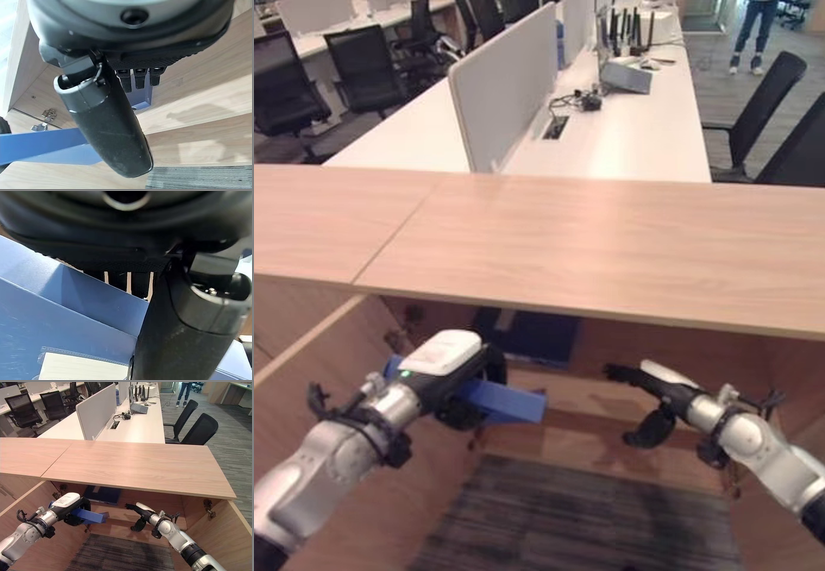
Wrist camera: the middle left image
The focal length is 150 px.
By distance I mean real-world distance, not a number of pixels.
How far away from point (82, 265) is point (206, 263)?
68mm

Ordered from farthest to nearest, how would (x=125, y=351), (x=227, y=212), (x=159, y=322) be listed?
(x=125, y=351)
(x=159, y=322)
(x=227, y=212)

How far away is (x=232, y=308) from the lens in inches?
2.53

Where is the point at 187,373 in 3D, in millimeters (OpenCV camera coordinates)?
(36, 52, 84)

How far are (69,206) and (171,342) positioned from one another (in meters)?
0.07

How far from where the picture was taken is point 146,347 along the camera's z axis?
0.299ft

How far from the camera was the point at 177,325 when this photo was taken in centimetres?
7.2

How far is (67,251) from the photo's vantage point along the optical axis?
0.236 ft

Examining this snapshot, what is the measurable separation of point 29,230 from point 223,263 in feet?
0.27

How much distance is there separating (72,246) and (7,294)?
2.53 inches

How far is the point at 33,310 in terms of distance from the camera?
0.10m

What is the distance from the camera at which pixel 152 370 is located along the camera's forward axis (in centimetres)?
9.1

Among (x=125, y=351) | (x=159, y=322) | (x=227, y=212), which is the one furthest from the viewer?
(x=125, y=351)

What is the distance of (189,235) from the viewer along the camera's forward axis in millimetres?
62

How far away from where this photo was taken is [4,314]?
0.341 ft

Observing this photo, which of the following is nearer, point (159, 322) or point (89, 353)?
point (159, 322)

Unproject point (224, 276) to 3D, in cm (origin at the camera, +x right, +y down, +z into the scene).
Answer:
(4.7, -0.4, 7.0)

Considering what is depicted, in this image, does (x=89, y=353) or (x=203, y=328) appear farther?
(x=89, y=353)

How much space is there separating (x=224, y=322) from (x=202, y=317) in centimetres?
1.1

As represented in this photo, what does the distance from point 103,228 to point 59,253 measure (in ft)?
0.09

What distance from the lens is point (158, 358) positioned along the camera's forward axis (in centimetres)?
8.5

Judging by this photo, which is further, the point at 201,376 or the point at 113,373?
the point at 113,373

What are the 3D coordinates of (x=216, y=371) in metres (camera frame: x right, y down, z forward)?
(0.083, 0.079, 0.129)
